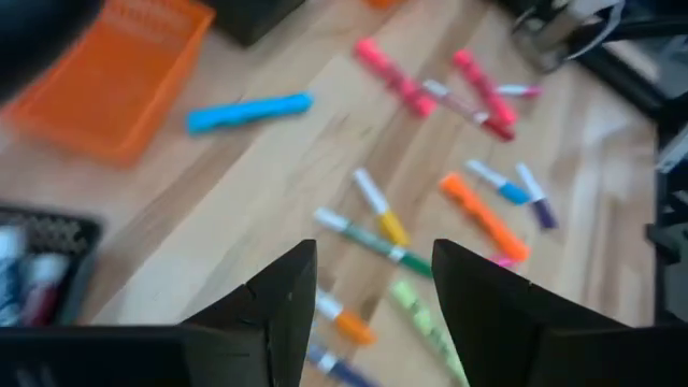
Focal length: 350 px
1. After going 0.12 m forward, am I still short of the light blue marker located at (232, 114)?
yes
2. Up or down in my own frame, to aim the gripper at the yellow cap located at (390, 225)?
down
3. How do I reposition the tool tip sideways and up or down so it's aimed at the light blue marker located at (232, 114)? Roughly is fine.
left by 0.11 m and up by 0.02 m
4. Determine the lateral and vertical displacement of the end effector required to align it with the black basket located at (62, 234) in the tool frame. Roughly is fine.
left by 0.19 m and down by 0.04 m
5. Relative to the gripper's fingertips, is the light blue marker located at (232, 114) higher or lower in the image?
higher
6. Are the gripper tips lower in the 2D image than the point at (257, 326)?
no
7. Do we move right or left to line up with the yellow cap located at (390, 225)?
right
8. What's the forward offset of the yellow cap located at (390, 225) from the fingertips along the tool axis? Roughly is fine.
0.21 m
